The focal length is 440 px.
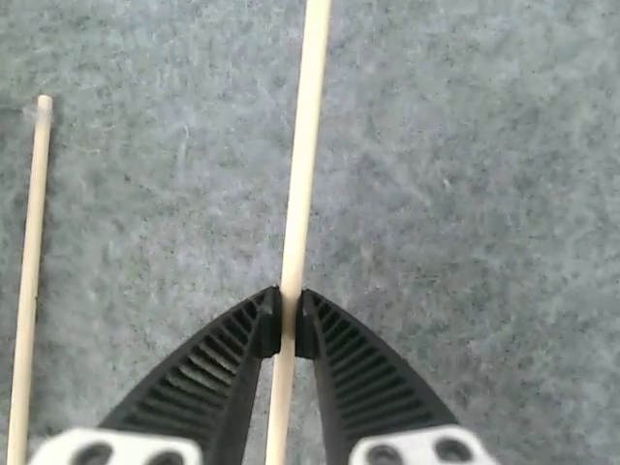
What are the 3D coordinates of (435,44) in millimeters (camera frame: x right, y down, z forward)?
(50, -82, 191)

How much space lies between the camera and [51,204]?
190 millimetres

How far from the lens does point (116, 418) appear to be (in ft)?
0.261

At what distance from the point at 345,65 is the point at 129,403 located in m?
0.160

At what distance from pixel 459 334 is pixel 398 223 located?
0.047 metres

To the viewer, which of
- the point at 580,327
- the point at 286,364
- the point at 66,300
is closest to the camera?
the point at 286,364

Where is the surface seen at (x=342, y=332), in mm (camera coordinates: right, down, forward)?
(6, 25, 110)

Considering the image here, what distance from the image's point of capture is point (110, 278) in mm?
179

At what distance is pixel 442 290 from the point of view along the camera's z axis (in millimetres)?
163

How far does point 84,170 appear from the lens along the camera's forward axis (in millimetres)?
193

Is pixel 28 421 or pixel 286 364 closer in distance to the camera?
pixel 286 364

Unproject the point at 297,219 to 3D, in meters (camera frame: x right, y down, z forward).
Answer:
(-0.006, -0.004, 0.126)

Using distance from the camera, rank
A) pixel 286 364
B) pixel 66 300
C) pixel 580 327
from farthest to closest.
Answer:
pixel 66 300
pixel 580 327
pixel 286 364

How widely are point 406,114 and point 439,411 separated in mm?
130

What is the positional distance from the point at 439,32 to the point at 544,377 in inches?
5.74

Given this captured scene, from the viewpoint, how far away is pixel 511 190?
17.0 cm

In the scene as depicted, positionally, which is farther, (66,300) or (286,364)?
(66,300)

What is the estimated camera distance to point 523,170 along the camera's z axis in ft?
0.563

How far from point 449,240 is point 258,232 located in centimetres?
7.6

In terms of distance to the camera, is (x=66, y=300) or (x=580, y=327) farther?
(x=66, y=300)

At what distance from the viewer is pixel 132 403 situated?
3.27 inches

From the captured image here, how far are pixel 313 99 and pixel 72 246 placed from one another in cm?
12.8

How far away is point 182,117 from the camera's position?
0.639ft
